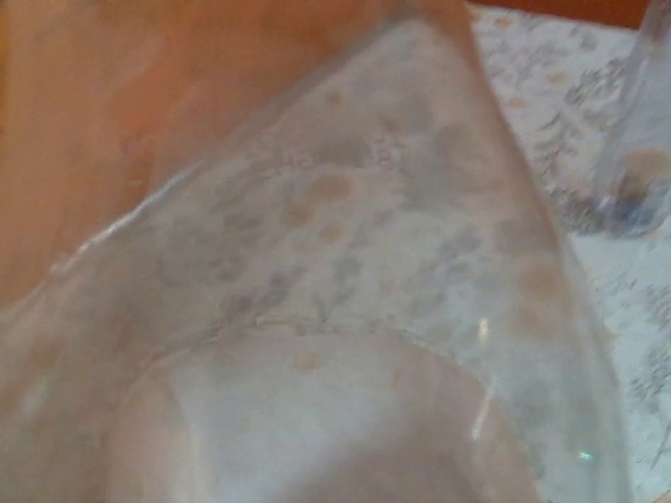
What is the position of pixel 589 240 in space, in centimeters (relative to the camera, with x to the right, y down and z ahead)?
(18.0, -0.7, 40.3)

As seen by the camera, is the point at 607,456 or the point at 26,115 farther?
the point at 26,115

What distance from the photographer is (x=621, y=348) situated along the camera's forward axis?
1.111 ft

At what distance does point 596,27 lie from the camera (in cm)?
61.6

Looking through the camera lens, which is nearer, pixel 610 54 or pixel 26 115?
pixel 26 115

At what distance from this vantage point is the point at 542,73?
56.5 centimetres

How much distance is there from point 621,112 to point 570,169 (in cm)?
10.0

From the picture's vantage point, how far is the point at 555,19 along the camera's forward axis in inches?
25.19

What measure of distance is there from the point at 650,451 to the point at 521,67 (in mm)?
406

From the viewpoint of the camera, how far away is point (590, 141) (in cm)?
48.2

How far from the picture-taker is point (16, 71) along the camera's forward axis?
40.8 cm

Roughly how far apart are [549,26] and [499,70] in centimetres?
10.9

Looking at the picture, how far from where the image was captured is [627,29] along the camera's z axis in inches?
25.25

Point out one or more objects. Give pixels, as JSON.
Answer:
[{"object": "bottle", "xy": [277, 409]}]

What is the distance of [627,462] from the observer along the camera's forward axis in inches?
11.42

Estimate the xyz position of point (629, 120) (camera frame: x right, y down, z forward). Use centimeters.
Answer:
(18.2, -8.1, 35.6)

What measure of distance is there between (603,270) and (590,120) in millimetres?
180

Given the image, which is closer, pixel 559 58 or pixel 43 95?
pixel 43 95
